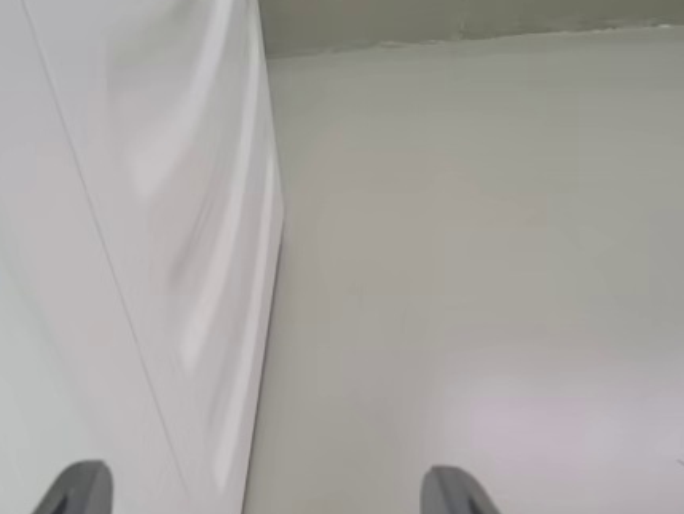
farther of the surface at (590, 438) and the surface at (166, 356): The surface at (590, 438).
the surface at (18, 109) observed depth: 19.3 cm.
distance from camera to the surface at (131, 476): 26.2 cm.
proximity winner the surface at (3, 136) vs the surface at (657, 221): The surface at (3, 136).
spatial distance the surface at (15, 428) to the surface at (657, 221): 56.0 cm.
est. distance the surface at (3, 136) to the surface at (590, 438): 41.2 cm.
